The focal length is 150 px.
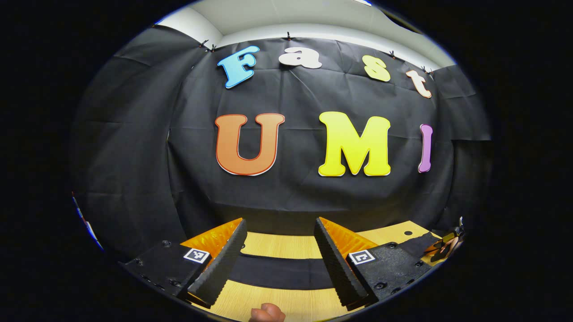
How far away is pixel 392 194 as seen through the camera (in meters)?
0.562

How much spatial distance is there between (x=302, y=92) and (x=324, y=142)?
294 millimetres

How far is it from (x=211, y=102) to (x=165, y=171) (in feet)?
1.574

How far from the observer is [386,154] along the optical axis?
576 millimetres

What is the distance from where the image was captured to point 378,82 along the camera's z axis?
0.569 m

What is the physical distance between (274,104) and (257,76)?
0.222 meters

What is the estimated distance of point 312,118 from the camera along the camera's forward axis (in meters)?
0.605

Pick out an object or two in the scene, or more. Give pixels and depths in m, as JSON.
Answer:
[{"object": "black cloth wall", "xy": [286, 192], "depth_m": 0.627}, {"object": "jeans", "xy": [278, 270], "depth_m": 0.406}]

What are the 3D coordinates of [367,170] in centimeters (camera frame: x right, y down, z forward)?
(38.5, 3.3, 59.3)

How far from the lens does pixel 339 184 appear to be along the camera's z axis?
60.8cm

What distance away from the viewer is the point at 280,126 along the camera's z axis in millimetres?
609

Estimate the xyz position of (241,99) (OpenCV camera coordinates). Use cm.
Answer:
(-21.0, -35.4, 60.6)

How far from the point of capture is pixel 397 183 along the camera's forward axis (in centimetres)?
54.9

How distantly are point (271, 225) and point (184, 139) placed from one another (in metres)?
0.669

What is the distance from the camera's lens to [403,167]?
1.760ft
